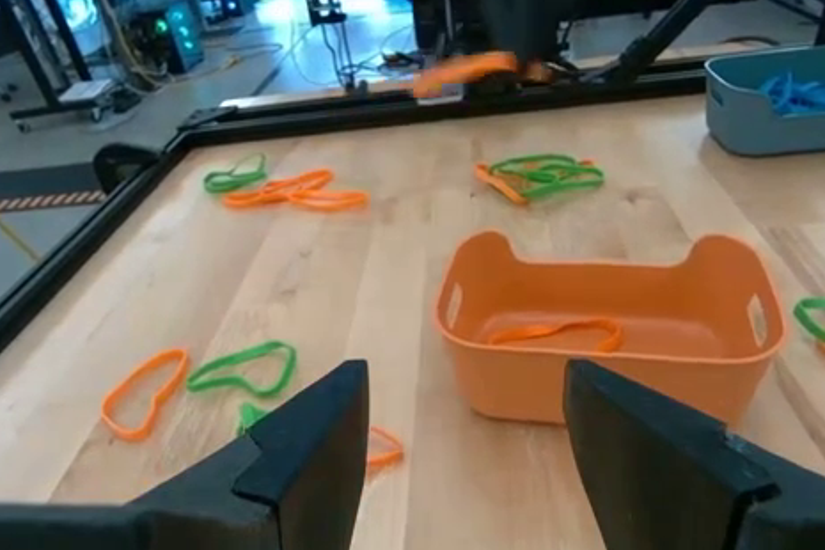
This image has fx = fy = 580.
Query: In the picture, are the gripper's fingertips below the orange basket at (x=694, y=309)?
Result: Yes.
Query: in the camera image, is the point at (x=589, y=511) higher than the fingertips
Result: No.
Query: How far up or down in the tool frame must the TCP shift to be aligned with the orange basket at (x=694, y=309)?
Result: It's 2.4 in down.
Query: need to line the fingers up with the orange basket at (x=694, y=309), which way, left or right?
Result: right
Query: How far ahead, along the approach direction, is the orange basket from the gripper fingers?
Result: That'd be 7.9 in.
